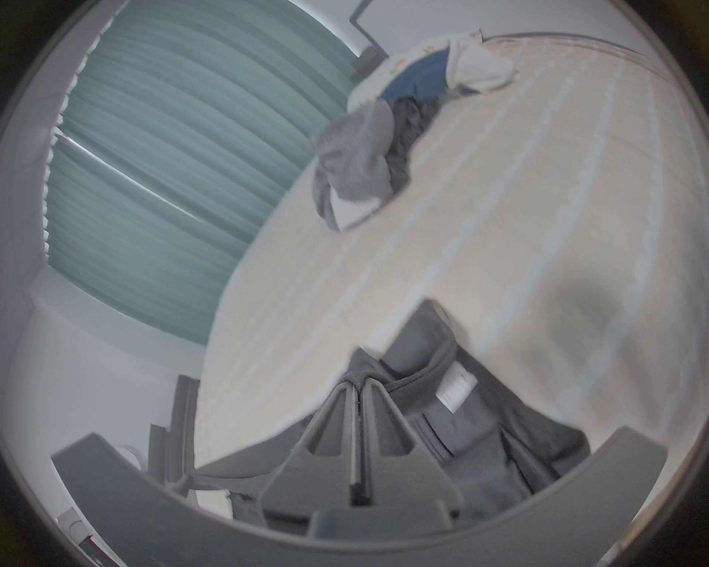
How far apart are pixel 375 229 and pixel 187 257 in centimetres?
191.6

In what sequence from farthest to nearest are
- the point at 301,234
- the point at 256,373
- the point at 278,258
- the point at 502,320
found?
the point at 278,258
the point at 301,234
the point at 256,373
the point at 502,320

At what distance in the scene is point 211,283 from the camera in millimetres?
1622

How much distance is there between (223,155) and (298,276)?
54.62 inches

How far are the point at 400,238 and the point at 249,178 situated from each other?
1.493m

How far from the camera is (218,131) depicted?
0.942 metres

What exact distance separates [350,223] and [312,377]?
0.807 ft

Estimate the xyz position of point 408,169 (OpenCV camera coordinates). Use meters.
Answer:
(0.092, -0.190, 0.286)

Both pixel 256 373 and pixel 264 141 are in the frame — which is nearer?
pixel 256 373

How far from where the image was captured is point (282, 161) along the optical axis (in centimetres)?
122.4

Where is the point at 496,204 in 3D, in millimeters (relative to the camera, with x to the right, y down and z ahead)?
(144, -79, 157)

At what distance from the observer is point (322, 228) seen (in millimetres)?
428

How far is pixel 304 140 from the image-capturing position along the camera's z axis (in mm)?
1178

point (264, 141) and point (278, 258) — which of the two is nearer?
point (278, 258)

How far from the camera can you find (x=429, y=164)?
10.03 inches

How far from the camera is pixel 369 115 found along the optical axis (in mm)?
247

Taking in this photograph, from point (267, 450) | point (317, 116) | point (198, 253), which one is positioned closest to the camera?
point (267, 450)

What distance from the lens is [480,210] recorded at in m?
0.169

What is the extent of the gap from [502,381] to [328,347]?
201 mm

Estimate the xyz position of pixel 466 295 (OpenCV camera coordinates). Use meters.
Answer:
(0.098, 0.011, 0.152)

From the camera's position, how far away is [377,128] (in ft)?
0.813

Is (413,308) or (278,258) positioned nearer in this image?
(413,308)

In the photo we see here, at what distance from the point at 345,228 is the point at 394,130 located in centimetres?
20.5
